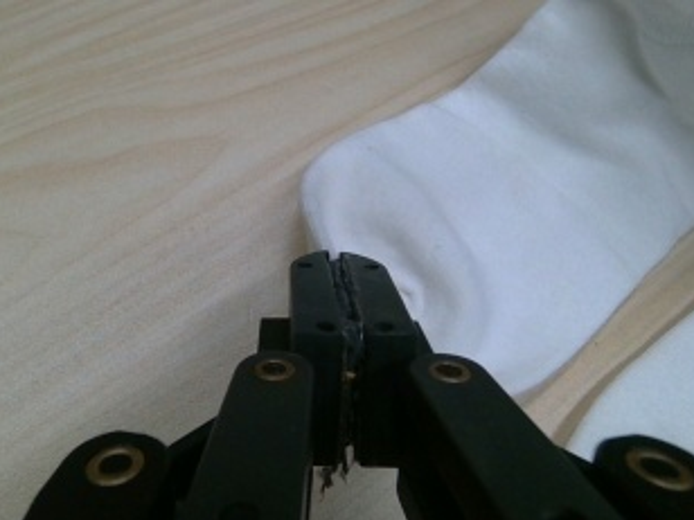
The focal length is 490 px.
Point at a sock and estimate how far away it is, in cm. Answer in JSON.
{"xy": [519, 194], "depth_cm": 13.7}
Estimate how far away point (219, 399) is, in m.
0.112
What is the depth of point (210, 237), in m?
0.129
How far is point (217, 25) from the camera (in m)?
0.164
